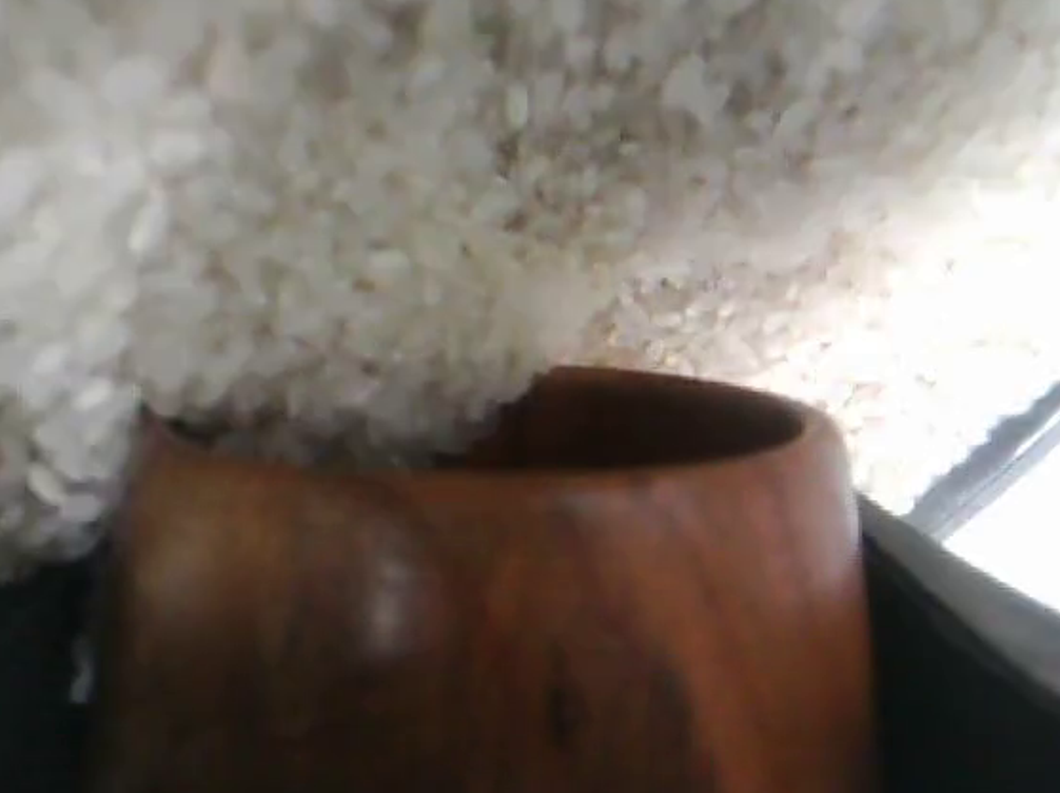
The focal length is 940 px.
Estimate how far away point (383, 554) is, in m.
0.07
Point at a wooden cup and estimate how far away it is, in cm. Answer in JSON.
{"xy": [486, 565], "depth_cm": 6.7}
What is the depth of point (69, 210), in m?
0.07
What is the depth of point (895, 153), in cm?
10.6
